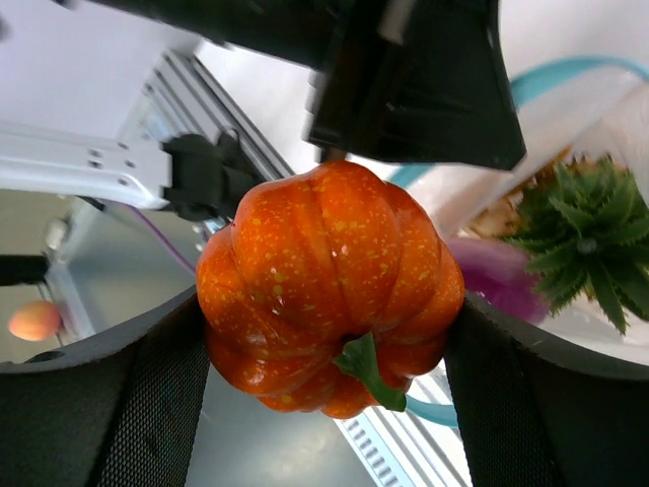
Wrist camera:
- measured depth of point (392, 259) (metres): 0.096
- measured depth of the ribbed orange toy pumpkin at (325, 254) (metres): 0.092
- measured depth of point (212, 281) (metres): 0.101
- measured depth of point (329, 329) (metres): 0.097
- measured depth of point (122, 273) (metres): 0.694
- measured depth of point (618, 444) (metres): 0.054
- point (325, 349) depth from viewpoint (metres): 0.103
